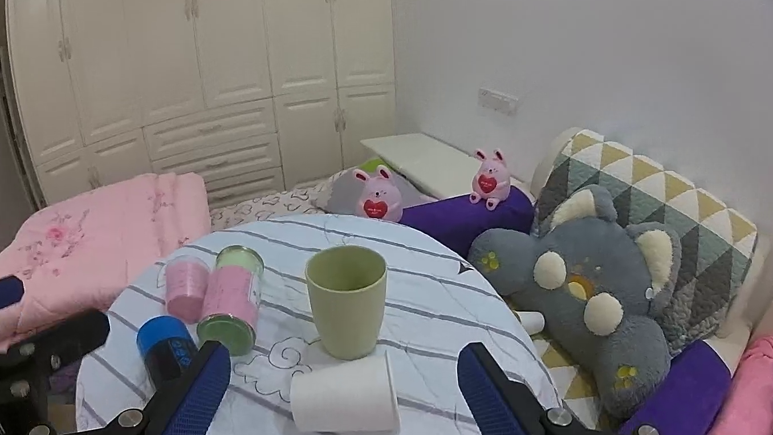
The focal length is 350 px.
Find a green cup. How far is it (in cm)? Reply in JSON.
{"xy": [346, 277], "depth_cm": 36.7}
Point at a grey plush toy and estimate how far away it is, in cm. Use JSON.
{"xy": [599, 280], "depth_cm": 61.4}
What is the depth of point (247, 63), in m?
1.716
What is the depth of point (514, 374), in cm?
32.0
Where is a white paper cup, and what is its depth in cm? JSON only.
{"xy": [353, 396], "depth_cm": 26.0}
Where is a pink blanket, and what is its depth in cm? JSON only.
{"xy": [77, 252], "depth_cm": 89.4}
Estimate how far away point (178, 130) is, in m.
1.773
